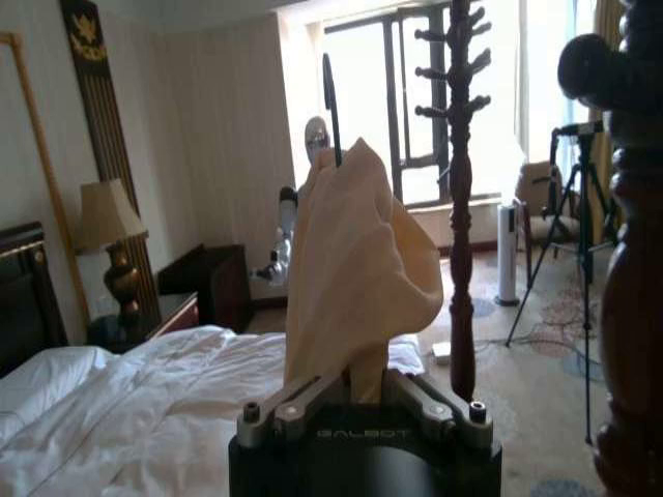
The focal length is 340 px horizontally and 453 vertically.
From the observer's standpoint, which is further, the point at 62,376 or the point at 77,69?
the point at 77,69

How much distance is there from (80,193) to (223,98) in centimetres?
159.3

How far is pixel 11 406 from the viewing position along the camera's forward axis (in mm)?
1432

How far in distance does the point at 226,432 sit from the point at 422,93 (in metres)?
3.956

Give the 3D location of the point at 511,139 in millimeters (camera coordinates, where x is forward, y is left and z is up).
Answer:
(4201, -2170, 1083)

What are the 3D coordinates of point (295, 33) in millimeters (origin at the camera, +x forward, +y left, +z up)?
(3851, 479, 1904)

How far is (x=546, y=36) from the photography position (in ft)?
12.765

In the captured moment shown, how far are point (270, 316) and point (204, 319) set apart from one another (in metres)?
0.938

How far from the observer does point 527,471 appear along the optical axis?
5.705 feet

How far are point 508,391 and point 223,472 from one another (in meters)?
1.922

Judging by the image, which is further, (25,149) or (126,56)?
(126,56)

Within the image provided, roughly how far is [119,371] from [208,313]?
1.435 meters

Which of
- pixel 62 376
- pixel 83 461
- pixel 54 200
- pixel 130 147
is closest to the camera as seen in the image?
pixel 83 461

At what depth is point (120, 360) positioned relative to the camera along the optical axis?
1624mm

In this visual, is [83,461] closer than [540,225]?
Yes

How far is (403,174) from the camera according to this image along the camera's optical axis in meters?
4.472

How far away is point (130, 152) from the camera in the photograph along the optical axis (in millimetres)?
2781

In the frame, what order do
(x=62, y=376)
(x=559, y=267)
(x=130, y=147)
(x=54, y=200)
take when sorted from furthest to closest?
1. (x=559, y=267)
2. (x=130, y=147)
3. (x=54, y=200)
4. (x=62, y=376)

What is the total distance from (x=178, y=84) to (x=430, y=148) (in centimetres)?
298.9

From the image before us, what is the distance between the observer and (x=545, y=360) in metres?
2.482

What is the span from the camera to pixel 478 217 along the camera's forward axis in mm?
4279

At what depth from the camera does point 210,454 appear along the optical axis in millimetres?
1139

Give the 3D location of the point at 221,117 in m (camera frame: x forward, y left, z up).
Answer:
(3.494, 1.212, 1.072)
